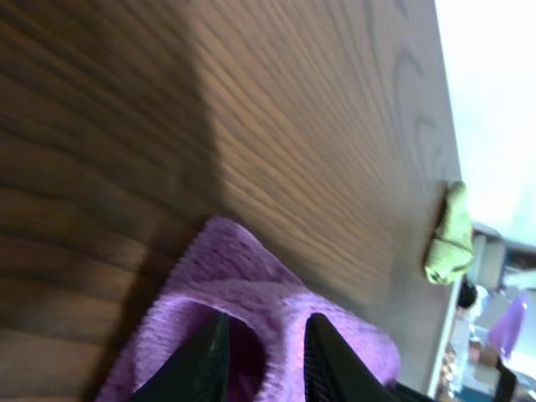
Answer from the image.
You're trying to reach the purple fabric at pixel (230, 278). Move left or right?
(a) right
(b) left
(b)
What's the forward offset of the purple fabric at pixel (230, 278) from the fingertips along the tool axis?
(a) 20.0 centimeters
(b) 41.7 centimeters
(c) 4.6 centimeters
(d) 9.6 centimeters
(c)
